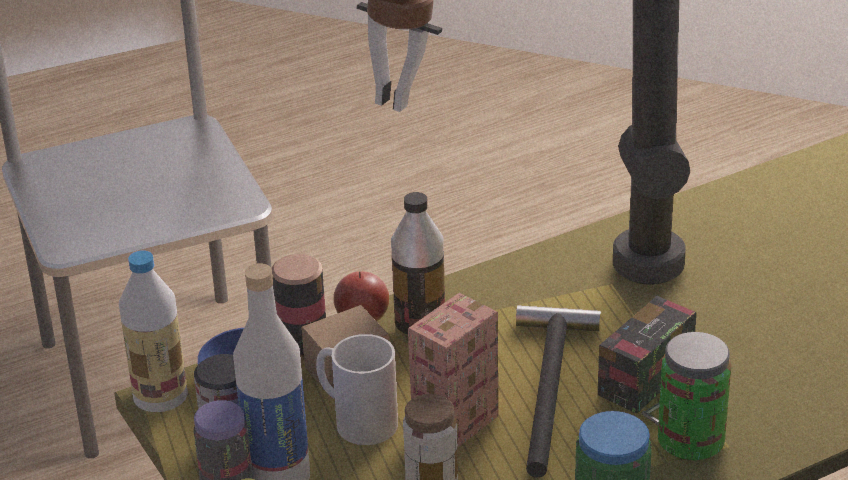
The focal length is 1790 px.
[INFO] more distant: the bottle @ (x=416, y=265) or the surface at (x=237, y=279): The surface at (x=237, y=279)
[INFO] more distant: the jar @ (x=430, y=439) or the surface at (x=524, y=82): The surface at (x=524, y=82)
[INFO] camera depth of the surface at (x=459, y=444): 7.2 feet
